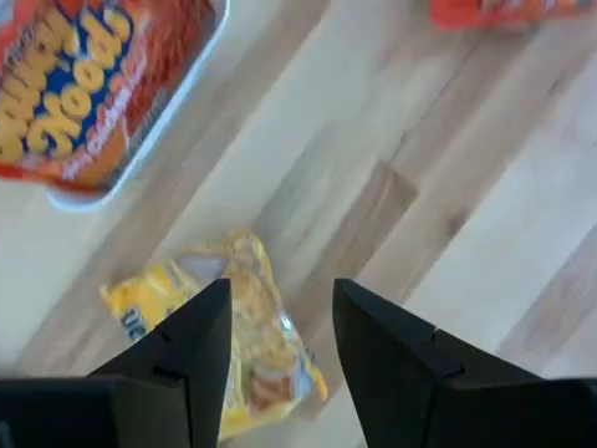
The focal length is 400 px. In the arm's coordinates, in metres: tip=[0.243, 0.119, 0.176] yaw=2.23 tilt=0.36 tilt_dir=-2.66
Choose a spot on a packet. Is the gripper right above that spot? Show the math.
Packet: pixel (275, 375)
Going straight down, the gripper lands at: (246, 259)
Offset right in the image ≈ 0.019 m
Offset up in the image ≈ -0.075 m
Image right, in the arm's axes = (cos(yaw), sin(yaw)) = (cos(2.23), sin(2.23)) = (-0.612, 0.790)
Image up, in the arm's axes = (-sin(yaw), cos(yaw)) = (-0.790, -0.612)
Move = offset right × image right + offset up × image up = 0.019 × (-0.612, 0.790) + (-0.075) × (-0.790, -0.612) = (0.048, 0.061) m
Goal = tip + move = (0.243, 0.119) + (0.048, 0.061) = (0.291, 0.180) m
Length of the move = √(0.048² + 0.061²) = 0.078 m
Lined up (within 0.02 m)? 0.078 ≥ 0.02, so no
